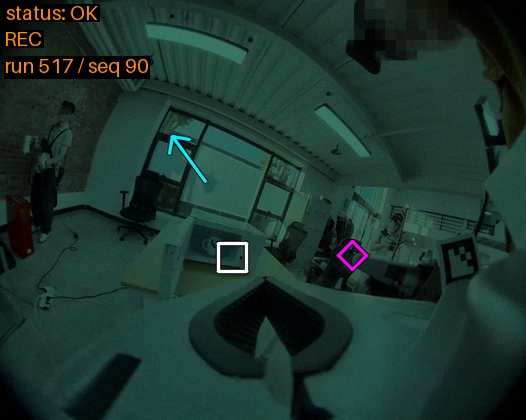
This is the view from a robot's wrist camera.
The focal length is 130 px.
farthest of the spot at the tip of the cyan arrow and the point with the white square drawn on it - The spot at the tip of the cyan arrow
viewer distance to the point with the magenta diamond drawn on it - 1.31 meters
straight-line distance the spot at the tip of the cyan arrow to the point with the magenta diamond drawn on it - 3.61 meters
